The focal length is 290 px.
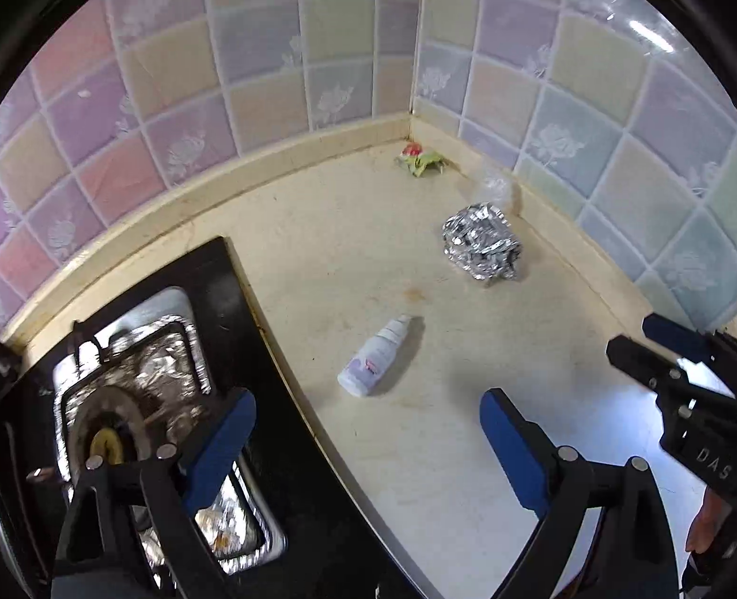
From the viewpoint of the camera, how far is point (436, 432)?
19.1 cm

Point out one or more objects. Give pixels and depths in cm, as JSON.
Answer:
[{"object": "stove", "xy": [252, 322], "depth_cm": 22.5}, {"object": "small white spray bottle", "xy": [377, 356], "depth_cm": 20.8}, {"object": "foil-lined gas hob", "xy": [128, 370], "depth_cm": 17.9}]

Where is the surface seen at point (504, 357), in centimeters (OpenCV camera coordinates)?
(11.5, 4.8, 22.4)

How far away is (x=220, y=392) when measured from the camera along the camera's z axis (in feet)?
0.619

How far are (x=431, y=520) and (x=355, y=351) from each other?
0.141 m

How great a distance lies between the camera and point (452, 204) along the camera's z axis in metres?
0.319

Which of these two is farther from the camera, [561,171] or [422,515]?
[561,171]

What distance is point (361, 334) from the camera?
229mm

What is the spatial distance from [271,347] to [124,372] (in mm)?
139

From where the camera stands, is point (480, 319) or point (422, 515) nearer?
point (422, 515)

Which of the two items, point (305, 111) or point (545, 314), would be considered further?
point (305, 111)

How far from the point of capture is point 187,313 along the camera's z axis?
0.219 meters

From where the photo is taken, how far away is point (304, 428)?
184 millimetres

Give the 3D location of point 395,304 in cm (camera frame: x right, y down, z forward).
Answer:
(2.3, 0.4, 24.5)

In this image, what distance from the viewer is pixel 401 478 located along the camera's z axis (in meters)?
0.173

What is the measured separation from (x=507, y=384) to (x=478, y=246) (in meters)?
0.119

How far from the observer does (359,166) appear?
350 mm

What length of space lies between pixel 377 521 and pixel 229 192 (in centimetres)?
35.8
